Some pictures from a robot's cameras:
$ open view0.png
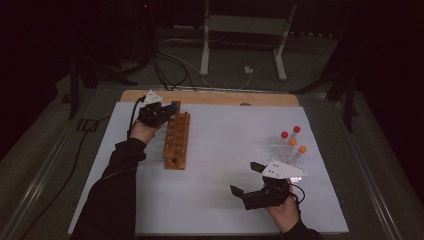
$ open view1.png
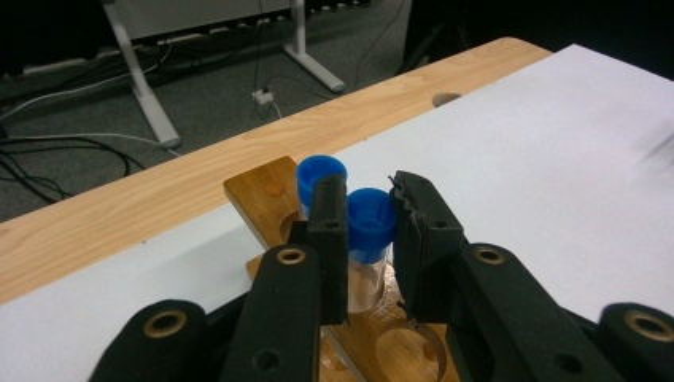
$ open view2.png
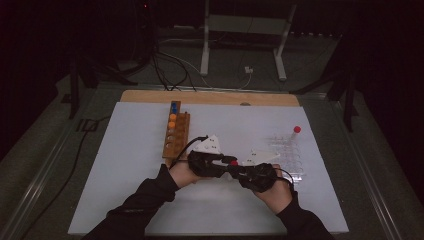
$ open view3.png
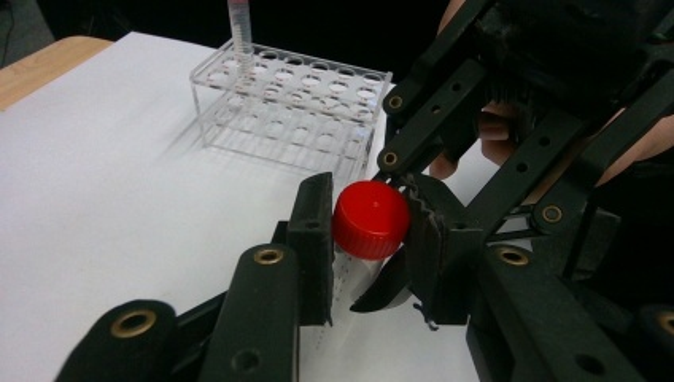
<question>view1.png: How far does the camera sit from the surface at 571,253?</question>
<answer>about 9.6 inches</answer>
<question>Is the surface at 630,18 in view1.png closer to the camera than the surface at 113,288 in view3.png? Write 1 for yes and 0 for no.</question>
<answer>0</answer>
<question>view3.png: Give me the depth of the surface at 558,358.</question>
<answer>about 1.8 inches</answer>
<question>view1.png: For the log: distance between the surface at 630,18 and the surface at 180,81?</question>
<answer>about 64.1 inches</answer>
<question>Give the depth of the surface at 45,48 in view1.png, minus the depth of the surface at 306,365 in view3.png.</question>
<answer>51.6 inches</answer>
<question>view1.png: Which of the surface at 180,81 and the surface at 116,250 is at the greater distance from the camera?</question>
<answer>the surface at 180,81</answer>
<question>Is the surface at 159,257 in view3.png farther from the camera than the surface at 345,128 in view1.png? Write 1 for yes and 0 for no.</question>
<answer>0</answer>
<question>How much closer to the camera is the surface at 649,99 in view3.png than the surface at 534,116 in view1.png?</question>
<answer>10.6 inches</answer>
